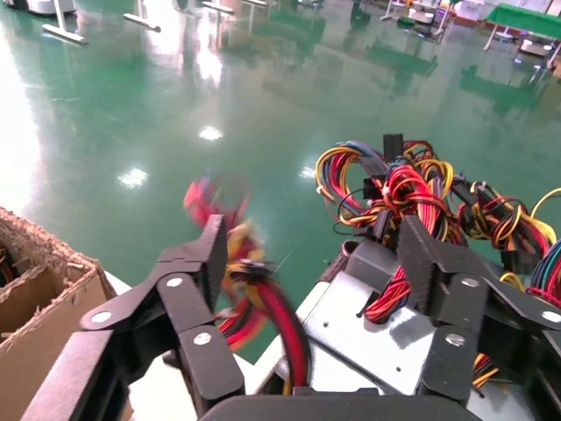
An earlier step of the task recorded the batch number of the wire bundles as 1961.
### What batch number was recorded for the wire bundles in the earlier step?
1961

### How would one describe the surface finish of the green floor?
The floor is smooth and glossy, with bright reflections of light.

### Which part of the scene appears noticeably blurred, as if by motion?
The bundle of wires near the left gripper finger appears blurred.

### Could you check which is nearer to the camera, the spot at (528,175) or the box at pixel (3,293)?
box at pixel (3,293)

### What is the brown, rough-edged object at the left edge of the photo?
A cardboard box

